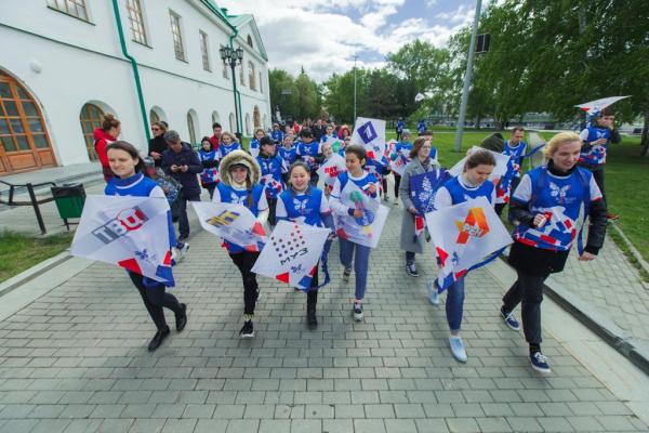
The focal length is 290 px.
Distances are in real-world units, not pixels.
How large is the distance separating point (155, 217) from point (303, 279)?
5.24ft

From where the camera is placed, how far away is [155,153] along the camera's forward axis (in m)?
5.89

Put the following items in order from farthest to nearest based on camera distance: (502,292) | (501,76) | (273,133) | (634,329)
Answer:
(501,76) > (273,133) > (502,292) > (634,329)

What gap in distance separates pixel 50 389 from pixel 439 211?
4039mm

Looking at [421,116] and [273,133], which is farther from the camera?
[421,116]

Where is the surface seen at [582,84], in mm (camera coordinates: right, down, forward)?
(11535, -5876, 12898)

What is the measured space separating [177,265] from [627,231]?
8656mm

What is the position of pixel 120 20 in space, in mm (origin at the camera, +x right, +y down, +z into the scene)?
(-8741, -8417, 12367)

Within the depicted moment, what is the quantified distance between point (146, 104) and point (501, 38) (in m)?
19.6

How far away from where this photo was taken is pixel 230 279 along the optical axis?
4586mm

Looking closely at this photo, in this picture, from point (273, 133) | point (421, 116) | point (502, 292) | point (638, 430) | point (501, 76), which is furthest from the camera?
point (421, 116)

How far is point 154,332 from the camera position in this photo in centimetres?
344

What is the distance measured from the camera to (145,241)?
2738mm

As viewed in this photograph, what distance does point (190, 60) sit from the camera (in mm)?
19156

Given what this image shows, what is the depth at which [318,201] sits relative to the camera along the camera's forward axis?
10.6 ft

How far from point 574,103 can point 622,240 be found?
12092 mm

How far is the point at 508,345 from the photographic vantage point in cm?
321

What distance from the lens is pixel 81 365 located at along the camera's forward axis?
2969 mm

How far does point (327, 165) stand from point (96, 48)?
12476 millimetres

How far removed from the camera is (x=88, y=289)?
4.33 metres

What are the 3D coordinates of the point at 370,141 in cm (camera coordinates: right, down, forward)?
(96, -157, 603)

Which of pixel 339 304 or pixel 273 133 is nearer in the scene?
pixel 339 304

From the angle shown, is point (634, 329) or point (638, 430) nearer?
point (638, 430)
